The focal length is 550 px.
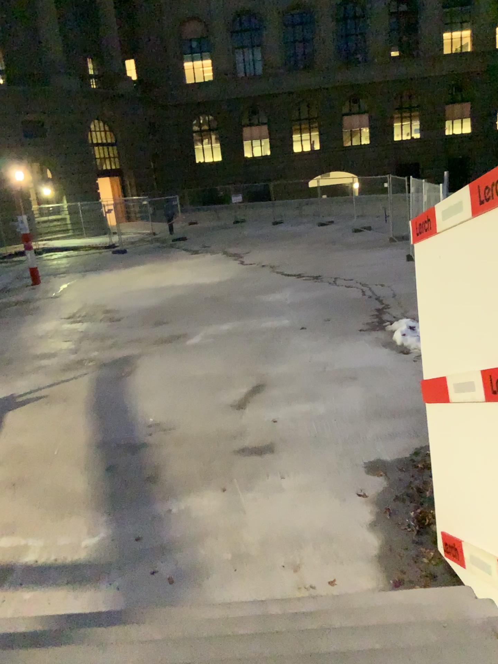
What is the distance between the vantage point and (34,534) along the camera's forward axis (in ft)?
13.5

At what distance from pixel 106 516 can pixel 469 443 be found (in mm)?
2822

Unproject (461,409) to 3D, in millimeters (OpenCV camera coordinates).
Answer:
(1119, 445, 2893)

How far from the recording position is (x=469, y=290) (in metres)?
2.74

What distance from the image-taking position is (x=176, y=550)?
3.89 metres

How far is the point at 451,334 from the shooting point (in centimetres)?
287

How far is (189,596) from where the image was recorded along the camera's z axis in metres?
3.20

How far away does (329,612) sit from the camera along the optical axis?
8.98ft

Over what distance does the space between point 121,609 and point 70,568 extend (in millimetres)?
877

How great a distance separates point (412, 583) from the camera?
3.17 meters

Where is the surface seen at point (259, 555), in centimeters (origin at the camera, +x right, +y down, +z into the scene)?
(8, 156, 375)

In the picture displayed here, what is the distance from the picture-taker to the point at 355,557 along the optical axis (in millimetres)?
3568

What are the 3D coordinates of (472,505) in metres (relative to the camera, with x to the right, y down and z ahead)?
(1.18, 0.95, 2.91)

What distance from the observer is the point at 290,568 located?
11.6ft
